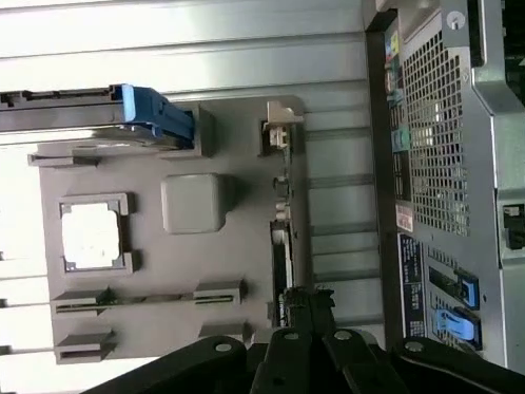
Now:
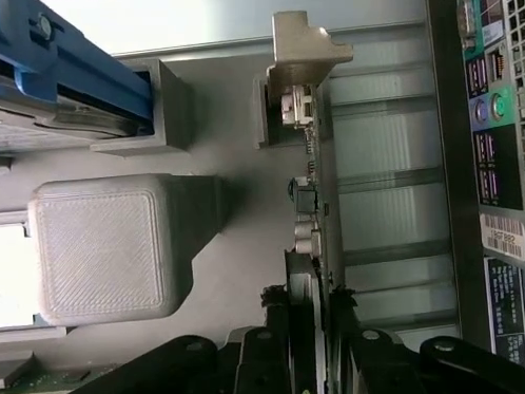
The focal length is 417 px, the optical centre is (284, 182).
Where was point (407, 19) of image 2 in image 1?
[356, 77]
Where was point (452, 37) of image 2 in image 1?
[382, 92]
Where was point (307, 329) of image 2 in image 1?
[279, 258]
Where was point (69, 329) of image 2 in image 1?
[134, 269]
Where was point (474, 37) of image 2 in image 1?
[393, 94]
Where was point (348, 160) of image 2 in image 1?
[315, 167]
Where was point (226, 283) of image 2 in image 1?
[232, 244]
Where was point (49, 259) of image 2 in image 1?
[170, 206]
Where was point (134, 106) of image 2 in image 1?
[186, 133]
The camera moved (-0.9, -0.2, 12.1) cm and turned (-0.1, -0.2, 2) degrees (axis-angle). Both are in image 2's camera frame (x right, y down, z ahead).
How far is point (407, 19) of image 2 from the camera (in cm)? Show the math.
Match in image 1: (356, 77)
Lens distortion: small
With the camera's turn undone = (356, 77) rotated by (0.1, 0.2, -2) degrees = (354, 74)
Parallax in y = 74 − 19 = 55 px
Pixels from centre = 74 − 182 = -108 px
Depth = (focal length × move down − pixels from centre × move ahead) ÷ parallax = (417 × (-0.2) − (-108) × 12.1) ÷ 55 = (-83.4 − (-1306.8)) ÷ 55 = 1223.4 ÷ 55 = 22.2 cm
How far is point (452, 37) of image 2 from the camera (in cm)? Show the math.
Match in image 1: (382, 92)
Lens distortion: small
With the camera's turn undone = (382, 92) rotated by (0.1, 0.2, -2) degrees = (380, 88)
Parallax in x = 380 − 452 = -72 px
Pixels from centre = 380 − 284 = 96 px
Depth = (focal length × move right − pixels from centre × move ahead) ÷ parallax = (417 × (-0.9) − 96 × 12.1) ÷ (-72) = (-375.3 − 1161.6) ÷ (-72) = -1536.9 ÷ (-72) = 21.3 cm
